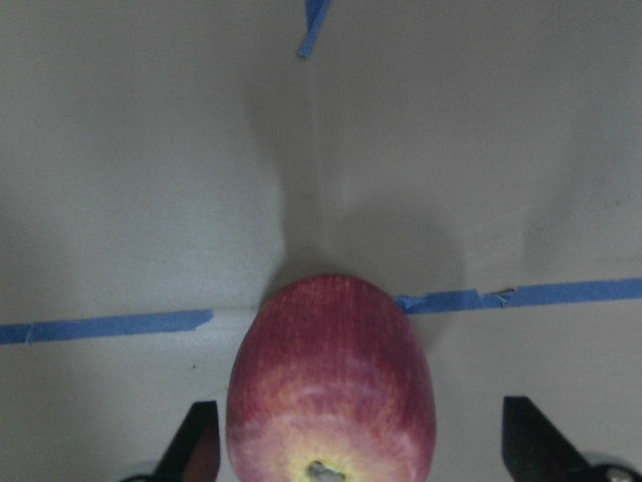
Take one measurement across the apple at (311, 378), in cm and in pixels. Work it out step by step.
Actual size ≈ 6.7 cm
Opposite edges: (231, 378), (429, 378)
Size in pixels = 429 − 231 = 198 px
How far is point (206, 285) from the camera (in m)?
0.190
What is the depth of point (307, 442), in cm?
13.9
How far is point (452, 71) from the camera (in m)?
0.154
